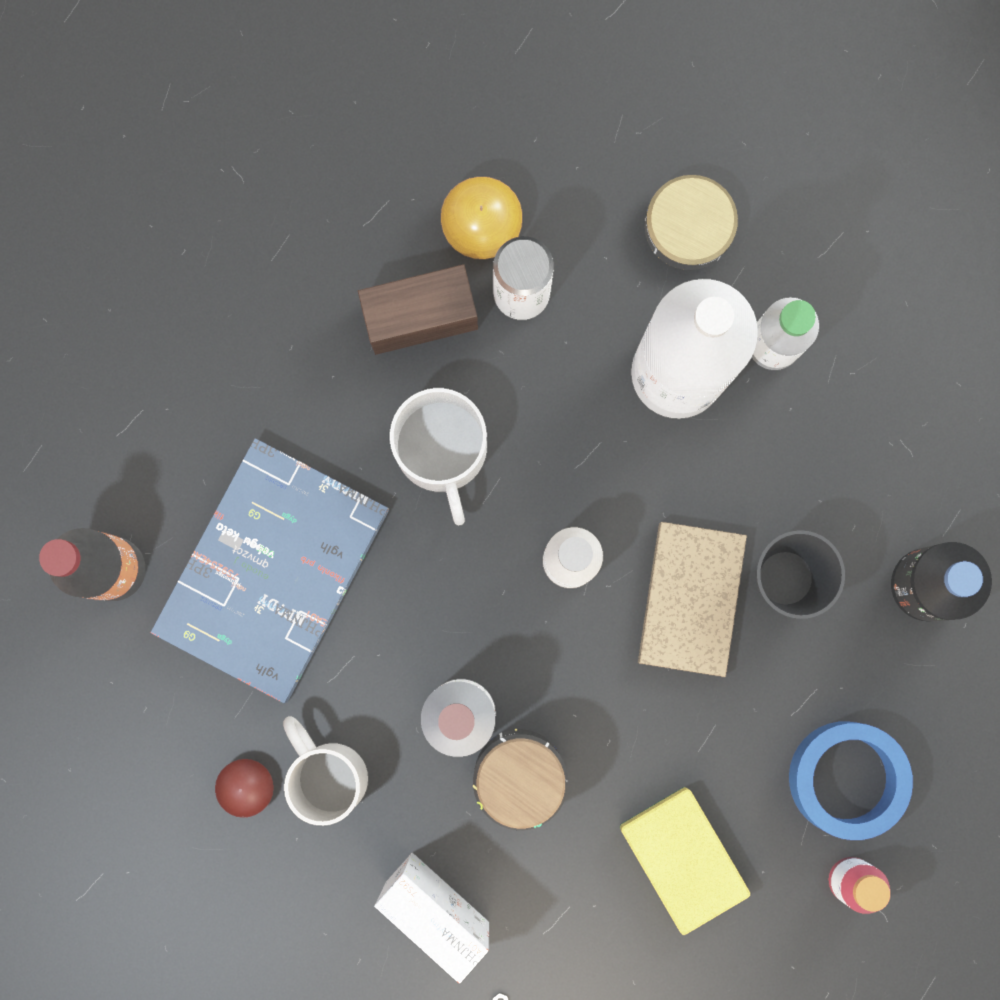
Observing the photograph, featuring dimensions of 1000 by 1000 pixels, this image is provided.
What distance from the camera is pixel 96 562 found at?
1644mm

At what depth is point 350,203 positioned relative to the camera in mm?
1840

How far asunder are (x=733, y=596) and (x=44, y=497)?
65.0 centimetres

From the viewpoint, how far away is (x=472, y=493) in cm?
181.9

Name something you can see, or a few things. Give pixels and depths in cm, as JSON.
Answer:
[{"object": "ball", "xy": [244, 788], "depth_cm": 174.5}, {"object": "can", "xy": [691, 222], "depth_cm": 180.3}]

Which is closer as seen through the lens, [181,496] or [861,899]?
[861,899]

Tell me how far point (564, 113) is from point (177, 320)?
1.369 feet

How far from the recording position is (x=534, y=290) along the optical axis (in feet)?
5.58

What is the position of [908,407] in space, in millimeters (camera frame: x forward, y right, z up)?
(1825, 385, 87)

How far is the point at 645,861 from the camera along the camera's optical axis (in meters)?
1.76

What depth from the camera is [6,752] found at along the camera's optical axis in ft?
5.91

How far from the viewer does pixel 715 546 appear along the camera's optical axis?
5.870 feet

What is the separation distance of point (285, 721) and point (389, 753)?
0.12 meters

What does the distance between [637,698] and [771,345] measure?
351 mm

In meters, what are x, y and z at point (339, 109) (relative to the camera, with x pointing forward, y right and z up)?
(1.847, -0.153, 0.373)

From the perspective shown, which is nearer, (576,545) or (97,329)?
(576,545)

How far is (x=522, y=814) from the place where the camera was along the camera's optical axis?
1.66m
